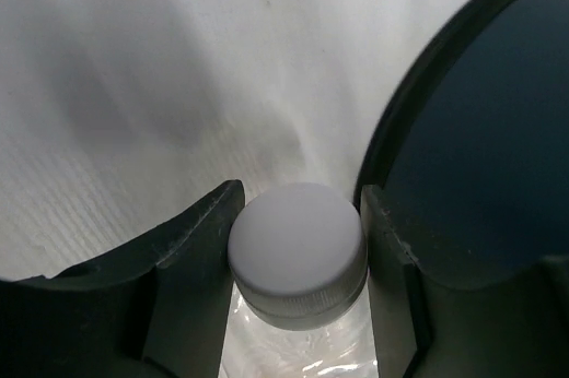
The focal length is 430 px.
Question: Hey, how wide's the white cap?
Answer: Approximately 37 mm.

